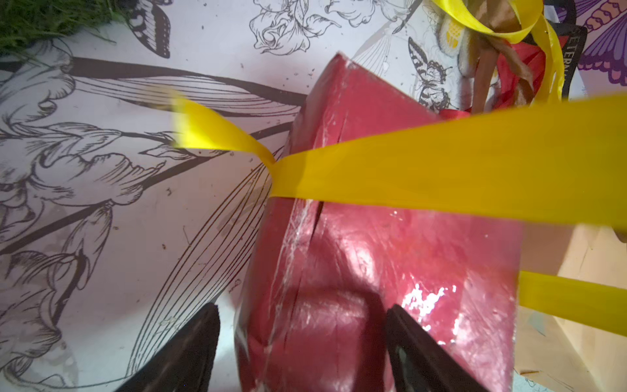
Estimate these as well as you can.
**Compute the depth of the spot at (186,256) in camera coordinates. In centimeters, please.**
13 centimeters or so.

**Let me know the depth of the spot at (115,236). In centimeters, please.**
12 centimeters, roughly.

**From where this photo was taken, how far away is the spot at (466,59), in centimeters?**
Looks like 25 centimeters.

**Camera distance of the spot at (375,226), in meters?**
Close to 0.09 meters.

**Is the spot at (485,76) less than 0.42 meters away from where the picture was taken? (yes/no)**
Yes

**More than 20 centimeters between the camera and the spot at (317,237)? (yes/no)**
No

